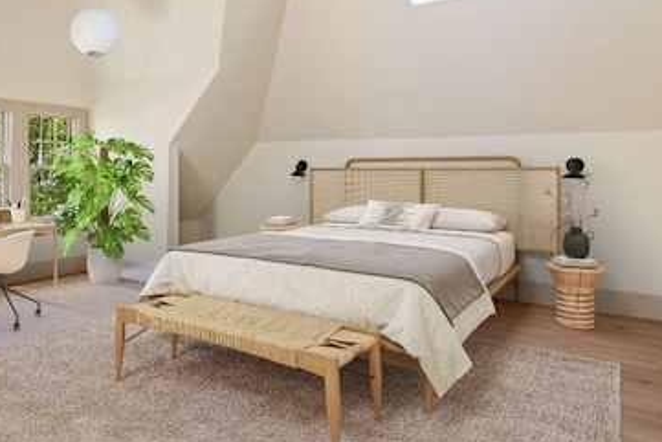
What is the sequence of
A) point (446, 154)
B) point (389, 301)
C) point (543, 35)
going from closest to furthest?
point (389, 301)
point (543, 35)
point (446, 154)

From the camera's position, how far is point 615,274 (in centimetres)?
488

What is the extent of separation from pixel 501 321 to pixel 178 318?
2.73 metres

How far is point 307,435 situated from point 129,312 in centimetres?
117

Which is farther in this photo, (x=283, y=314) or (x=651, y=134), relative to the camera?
(x=651, y=134)

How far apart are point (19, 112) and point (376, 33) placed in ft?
12.1

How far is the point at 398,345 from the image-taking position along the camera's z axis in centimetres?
271

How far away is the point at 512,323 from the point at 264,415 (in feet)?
8.10

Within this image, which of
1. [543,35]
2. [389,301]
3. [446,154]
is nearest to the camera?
[389,301]

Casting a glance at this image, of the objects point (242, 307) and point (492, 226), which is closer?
point (242, 307)

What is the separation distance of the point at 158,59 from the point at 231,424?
12.2 ft

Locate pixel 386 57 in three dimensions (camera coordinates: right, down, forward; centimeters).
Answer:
(49, -154, 488)

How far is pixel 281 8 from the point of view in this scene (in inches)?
189

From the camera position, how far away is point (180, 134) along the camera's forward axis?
16.8 feet

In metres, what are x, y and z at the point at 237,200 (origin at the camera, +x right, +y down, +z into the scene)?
(-1.23, -0.27, 6.55)

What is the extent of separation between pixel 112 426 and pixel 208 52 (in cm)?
333

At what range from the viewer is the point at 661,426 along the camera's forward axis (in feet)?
9.23

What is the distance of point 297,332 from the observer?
8.48 ft

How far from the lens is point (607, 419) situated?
2.85 meters

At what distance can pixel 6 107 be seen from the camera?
4687mm

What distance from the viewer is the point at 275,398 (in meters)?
2.80

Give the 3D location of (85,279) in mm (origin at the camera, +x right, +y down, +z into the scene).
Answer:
(-2646, 637, 5267)

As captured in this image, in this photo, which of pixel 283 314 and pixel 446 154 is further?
pixel 446 154
